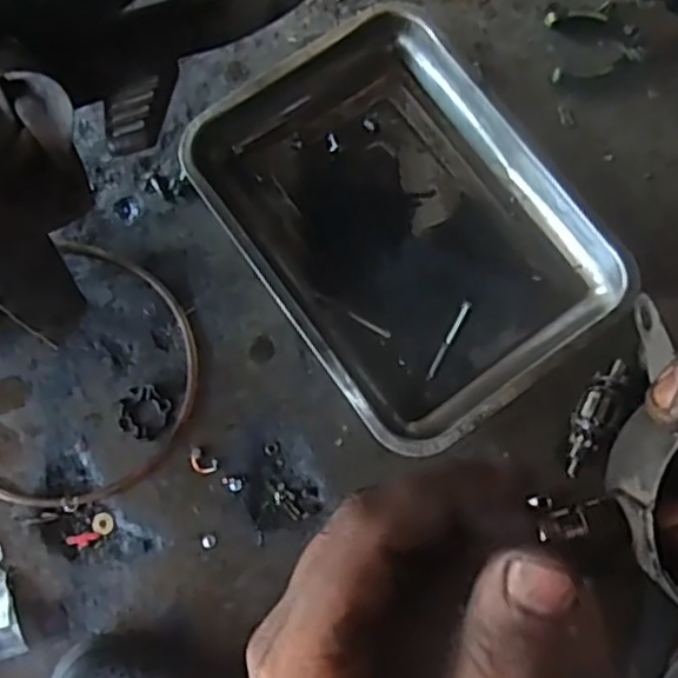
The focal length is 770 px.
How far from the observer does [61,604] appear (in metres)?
0.598

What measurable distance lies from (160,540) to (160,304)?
0.195m

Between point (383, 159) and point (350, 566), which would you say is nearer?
point (350, 566)

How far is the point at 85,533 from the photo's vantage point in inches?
24.23

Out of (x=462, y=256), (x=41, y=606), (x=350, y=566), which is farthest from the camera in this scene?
(x=462, y=256)

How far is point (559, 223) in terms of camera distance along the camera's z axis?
654 mm

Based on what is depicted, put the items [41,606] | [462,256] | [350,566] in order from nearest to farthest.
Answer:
[350,566] < [41,606] < [462,256]

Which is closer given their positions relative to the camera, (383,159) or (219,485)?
(219,485)

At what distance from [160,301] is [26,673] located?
306mm

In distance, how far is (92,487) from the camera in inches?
24.56

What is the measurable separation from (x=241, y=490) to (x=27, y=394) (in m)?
0.195

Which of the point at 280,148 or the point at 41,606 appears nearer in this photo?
the point at 41,606

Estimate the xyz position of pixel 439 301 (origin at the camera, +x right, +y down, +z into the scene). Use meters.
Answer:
(0.086, -0.032, 0.654)

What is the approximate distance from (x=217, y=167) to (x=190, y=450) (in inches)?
9.51

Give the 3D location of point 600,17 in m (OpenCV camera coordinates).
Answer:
(0.240, -0.295, 0.700)

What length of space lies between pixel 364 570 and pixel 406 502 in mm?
20

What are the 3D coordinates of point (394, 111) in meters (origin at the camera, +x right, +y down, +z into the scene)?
(0.050, -0.205, 0.687)

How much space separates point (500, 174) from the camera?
0.669 metres

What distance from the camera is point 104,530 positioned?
2.023 ft

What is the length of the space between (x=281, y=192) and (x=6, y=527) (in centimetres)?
35.6

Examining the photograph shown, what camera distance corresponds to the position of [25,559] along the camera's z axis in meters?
0.605

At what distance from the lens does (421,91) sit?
0.685 meters

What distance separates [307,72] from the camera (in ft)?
2.248
